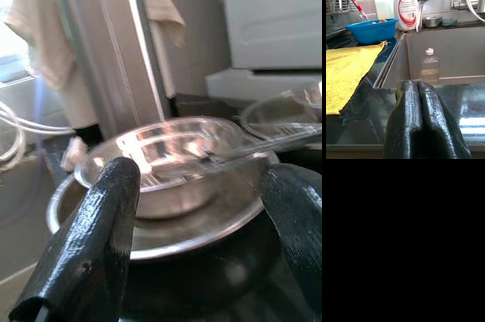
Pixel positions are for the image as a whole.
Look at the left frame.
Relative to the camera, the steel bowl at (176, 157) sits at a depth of 24.7cm.
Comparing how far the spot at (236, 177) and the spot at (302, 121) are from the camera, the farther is the spot at (302, 121).
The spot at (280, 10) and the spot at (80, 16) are 32.0cm apart.
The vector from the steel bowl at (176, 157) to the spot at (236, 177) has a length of 7.2cm.
